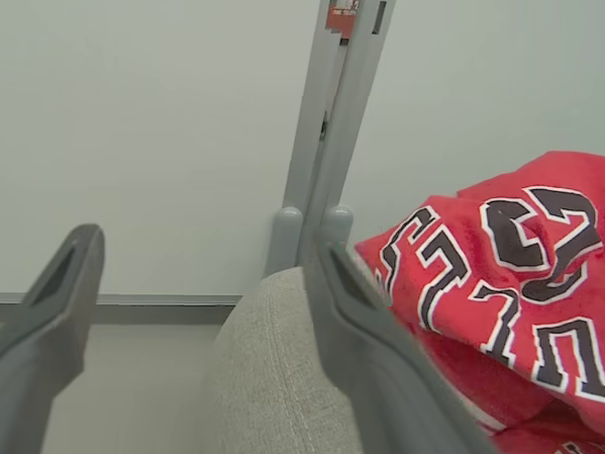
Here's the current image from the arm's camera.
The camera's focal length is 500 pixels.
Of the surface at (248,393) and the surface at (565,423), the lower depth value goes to the surface at (565,423).
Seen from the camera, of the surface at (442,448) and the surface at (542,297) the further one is the surface at (542,297).
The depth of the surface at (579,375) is twenty-two centimetres.
